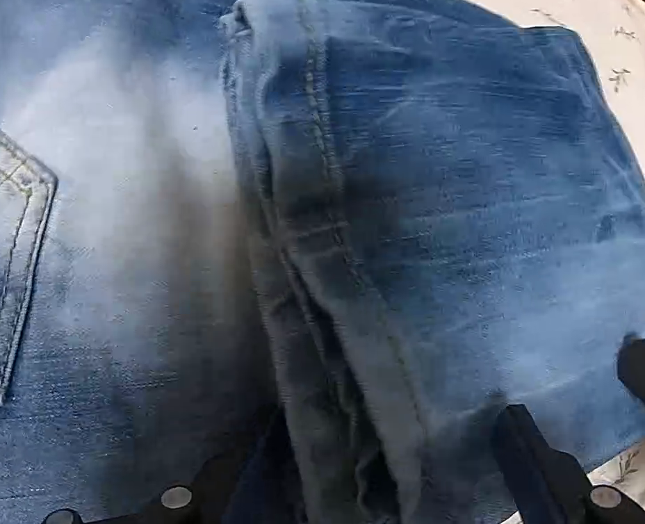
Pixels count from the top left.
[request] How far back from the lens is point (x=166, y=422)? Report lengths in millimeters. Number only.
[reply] 107
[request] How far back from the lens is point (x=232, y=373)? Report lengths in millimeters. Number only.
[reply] 115
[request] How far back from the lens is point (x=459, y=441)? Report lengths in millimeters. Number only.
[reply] 98
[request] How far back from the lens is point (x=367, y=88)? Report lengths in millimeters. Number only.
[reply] 113
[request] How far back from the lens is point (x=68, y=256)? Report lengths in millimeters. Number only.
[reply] 109
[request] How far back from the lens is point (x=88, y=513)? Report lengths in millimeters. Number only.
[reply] 93
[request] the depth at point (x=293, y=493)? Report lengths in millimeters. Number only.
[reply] 104
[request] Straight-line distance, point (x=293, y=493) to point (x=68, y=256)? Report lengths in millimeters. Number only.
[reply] 92
